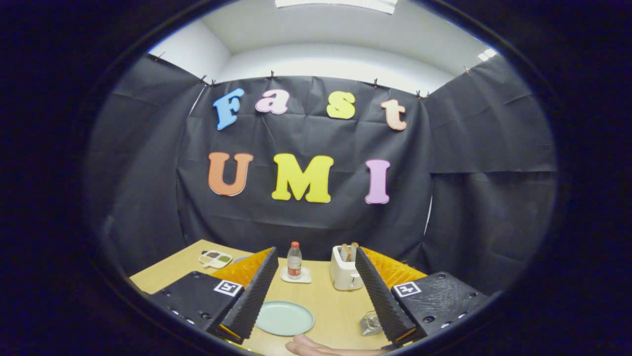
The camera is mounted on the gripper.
Is the white toaster at (x=344, y=271) in excess of 90 centimetres from the lens?
Options: No | Yes
No
What's the depth to the small divided dish at (x=215, y=258)?
Options: 83.0 centimetres | 59.1 centimetres
59.1 centimetres
How much distance lies between the spot at (x=292, y=72) and the small divided dish at (x=215, y=258), point to point?
Options: 155.1 centimetres | 88.4 centimetres
155.1 centimetres
